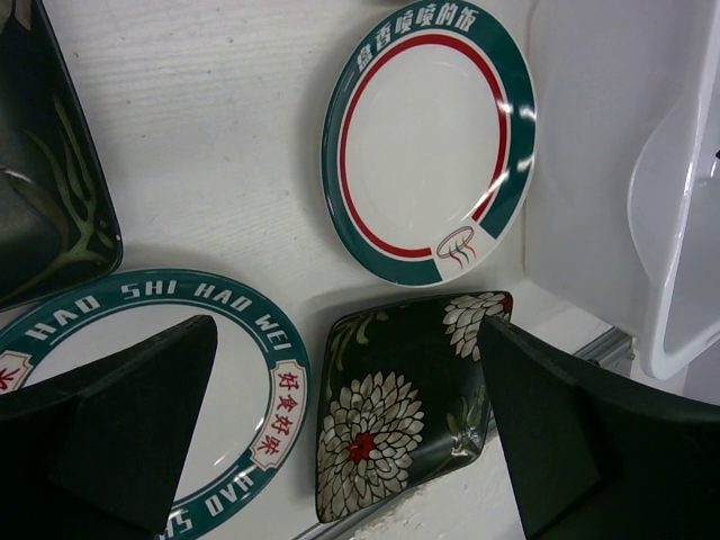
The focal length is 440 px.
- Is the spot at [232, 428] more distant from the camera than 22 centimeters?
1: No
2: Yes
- 2
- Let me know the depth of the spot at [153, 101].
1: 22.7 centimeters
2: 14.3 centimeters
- 1
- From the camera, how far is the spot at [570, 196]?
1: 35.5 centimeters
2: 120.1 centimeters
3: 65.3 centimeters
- 1
